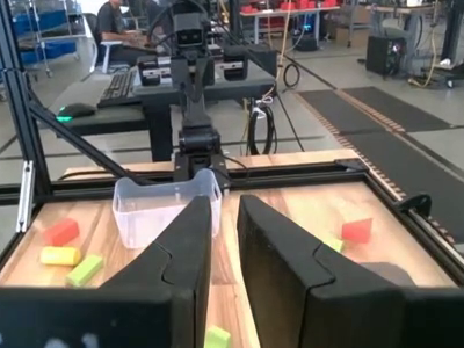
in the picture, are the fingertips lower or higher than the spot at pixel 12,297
Higher.
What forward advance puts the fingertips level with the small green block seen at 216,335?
0.259 m.
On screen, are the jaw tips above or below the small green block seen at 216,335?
Above.
